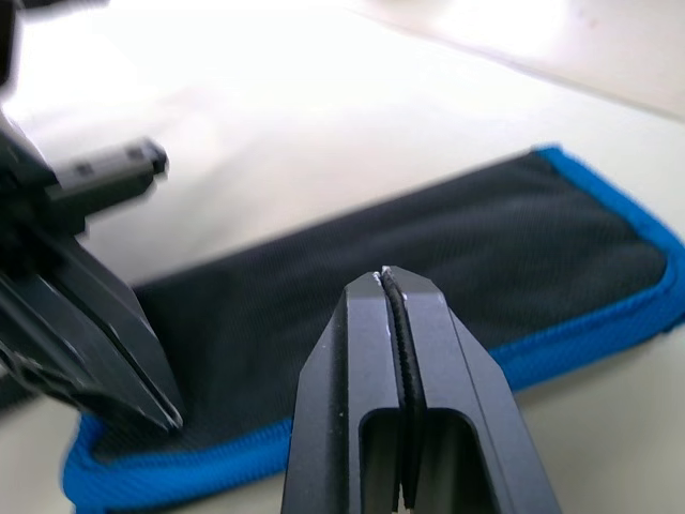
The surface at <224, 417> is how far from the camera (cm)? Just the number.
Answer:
10.8
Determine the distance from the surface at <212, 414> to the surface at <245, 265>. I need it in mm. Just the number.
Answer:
58
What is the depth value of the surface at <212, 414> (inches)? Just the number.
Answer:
4.3
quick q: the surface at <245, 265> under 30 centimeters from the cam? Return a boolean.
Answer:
True
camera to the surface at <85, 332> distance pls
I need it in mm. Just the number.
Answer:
108
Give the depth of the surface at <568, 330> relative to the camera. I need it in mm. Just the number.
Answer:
110
